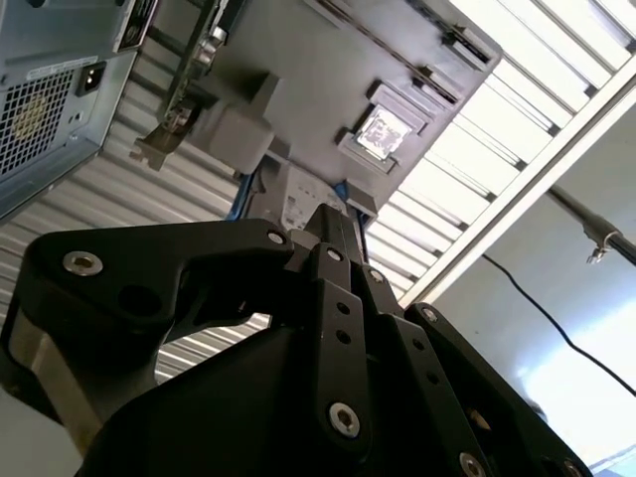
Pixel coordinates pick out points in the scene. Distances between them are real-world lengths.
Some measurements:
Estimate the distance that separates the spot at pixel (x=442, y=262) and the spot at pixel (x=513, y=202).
roughly 0.094 metres

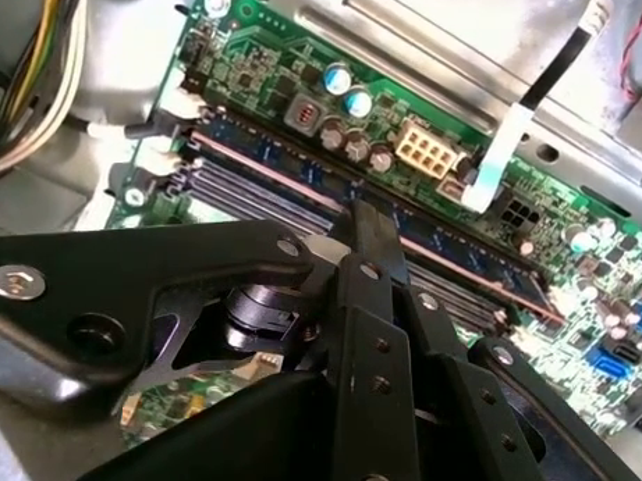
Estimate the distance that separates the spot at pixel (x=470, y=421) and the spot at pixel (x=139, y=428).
roughly 0.205 metres

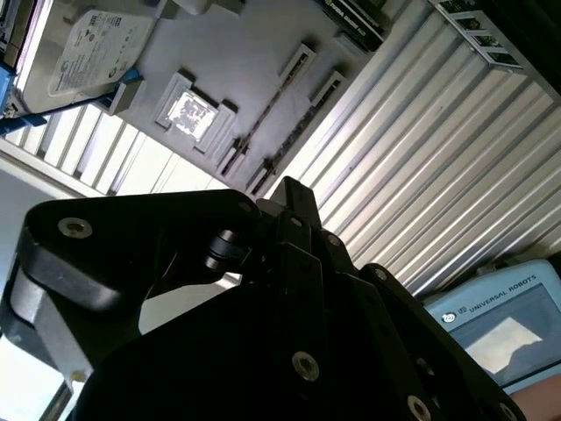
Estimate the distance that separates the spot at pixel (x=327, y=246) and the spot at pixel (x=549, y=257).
roughly 0.432 metres

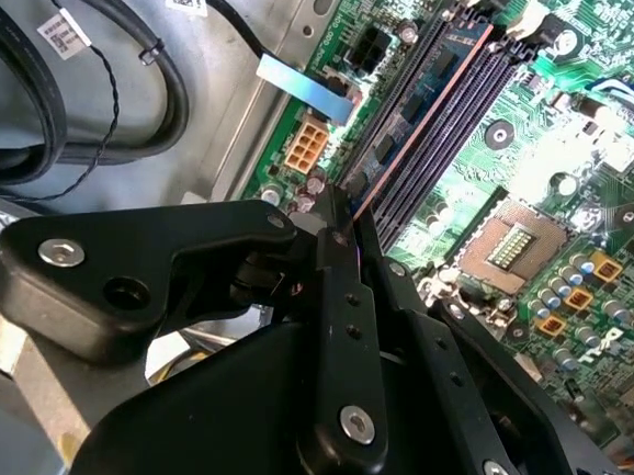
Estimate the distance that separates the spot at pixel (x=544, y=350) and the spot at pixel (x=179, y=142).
roughly 0.208 metres

